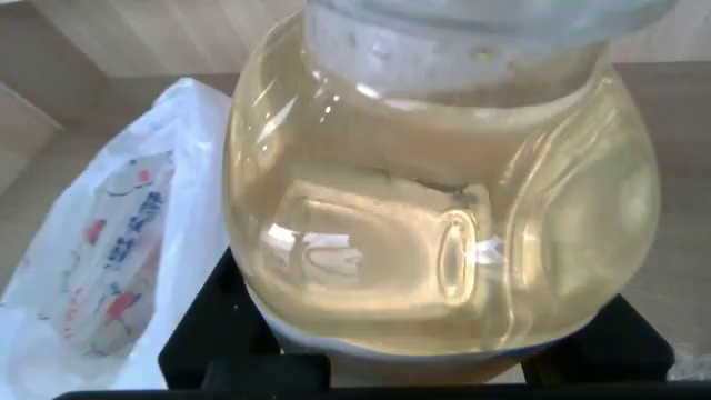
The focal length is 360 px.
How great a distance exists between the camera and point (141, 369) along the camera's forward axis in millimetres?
306

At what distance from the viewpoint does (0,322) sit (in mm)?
345

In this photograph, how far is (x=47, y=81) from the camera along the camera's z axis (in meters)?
0.653

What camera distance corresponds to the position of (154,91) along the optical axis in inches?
22.42

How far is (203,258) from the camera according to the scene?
1.213 feet

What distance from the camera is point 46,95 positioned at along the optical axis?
2.136 feet
